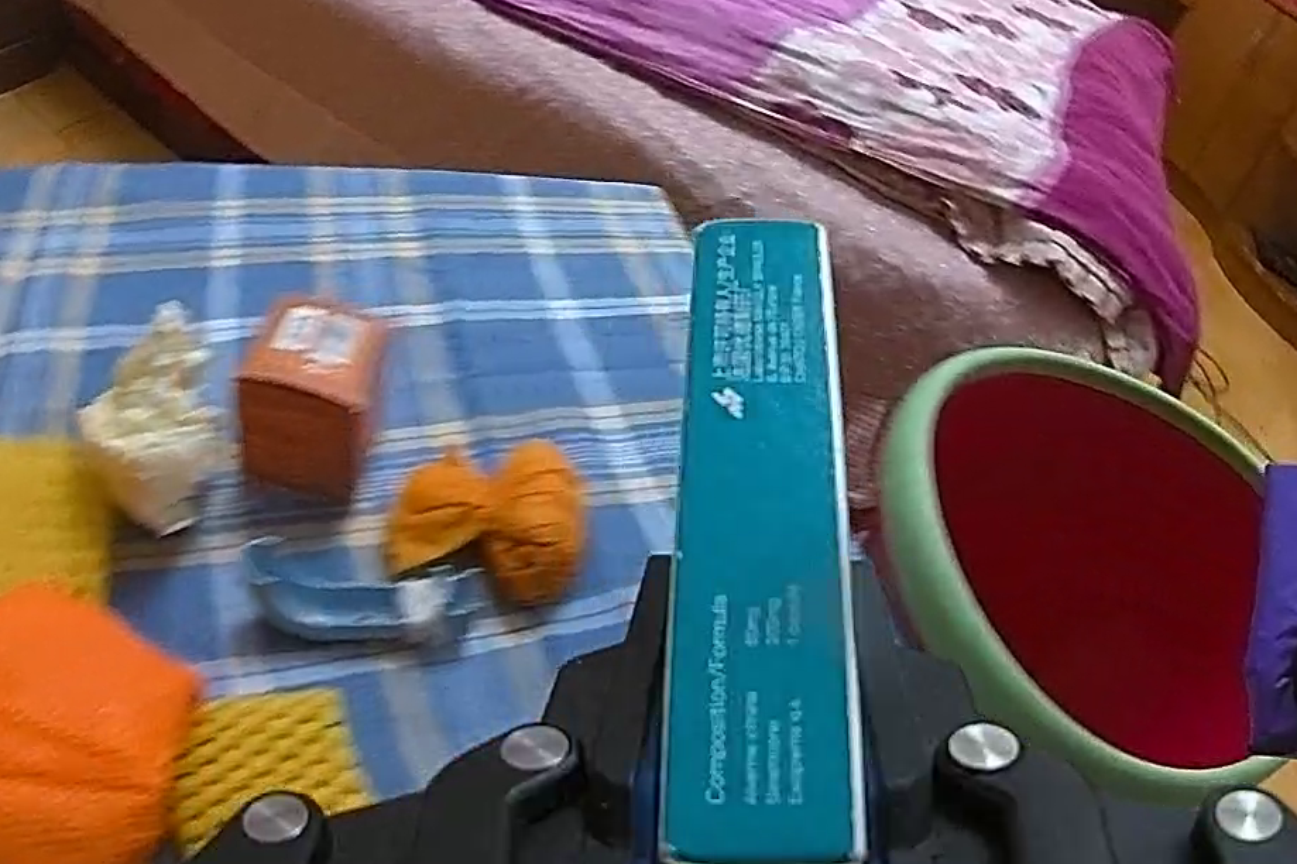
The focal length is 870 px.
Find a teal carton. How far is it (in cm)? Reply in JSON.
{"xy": [762, 678], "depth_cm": 8.3}
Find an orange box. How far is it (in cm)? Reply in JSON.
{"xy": [306, 391], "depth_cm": 23.5}
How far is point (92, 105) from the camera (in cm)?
117.9
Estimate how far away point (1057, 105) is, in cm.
107.9
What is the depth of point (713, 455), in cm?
10.1
